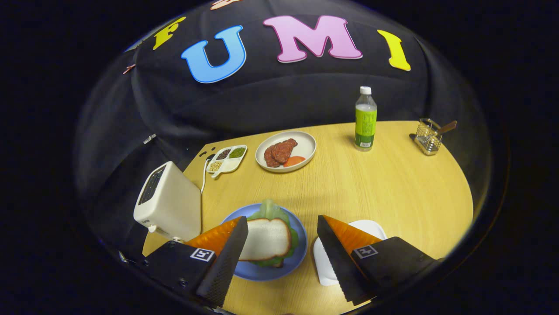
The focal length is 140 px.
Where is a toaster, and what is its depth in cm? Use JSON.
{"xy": [167, 209], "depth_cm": 21.5}
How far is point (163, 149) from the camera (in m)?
0.732
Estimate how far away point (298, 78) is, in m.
0.478
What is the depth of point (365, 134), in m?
0.345
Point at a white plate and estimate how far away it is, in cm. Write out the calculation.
Location: (305, 148)
Edge pixels: (255, 159), (316, 144)
Span in the image = √((316 - 255)² + (159 - 144)²) = 63 px
True span ≈ 20.8 cm
Depth = focal length · true span / span in the image = 140 · 20.8 / 63 = 46.2 cm
